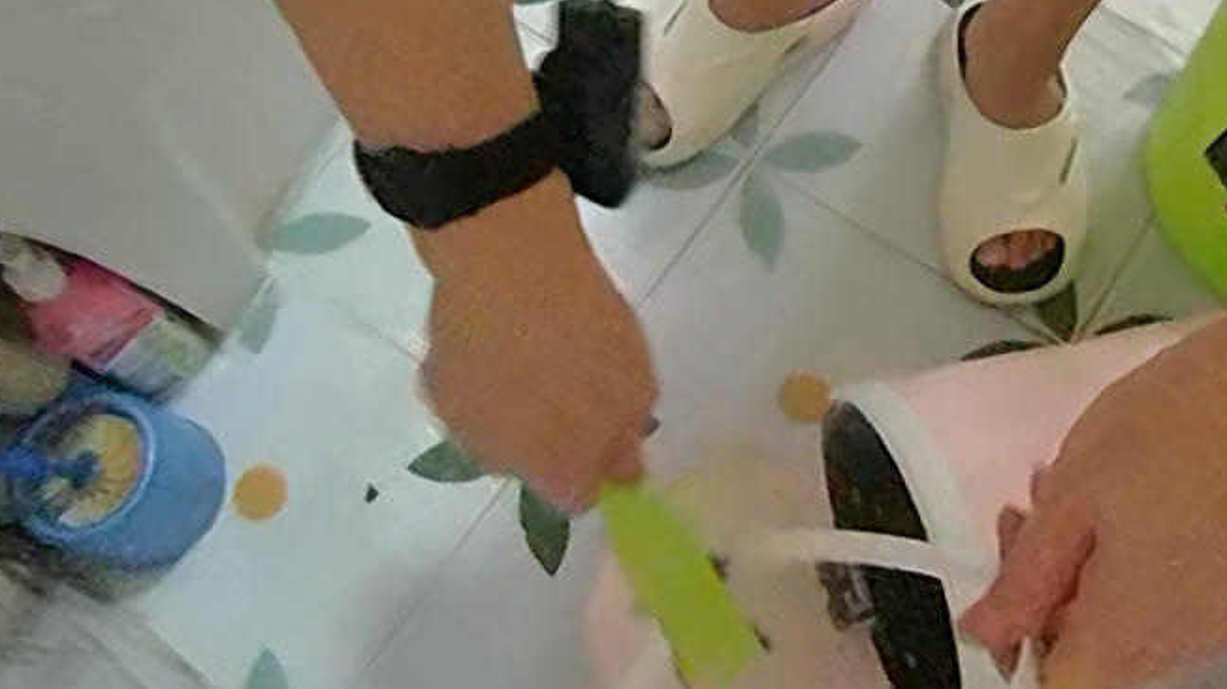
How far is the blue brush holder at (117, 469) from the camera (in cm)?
74.8
